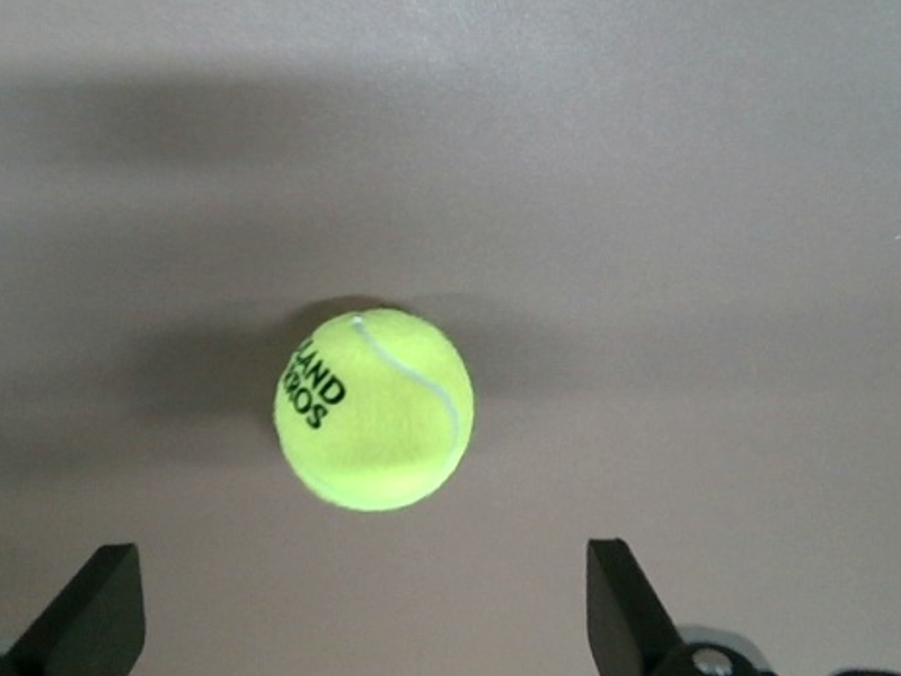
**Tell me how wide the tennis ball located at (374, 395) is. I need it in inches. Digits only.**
2.5

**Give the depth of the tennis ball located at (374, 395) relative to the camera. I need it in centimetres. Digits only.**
23.3

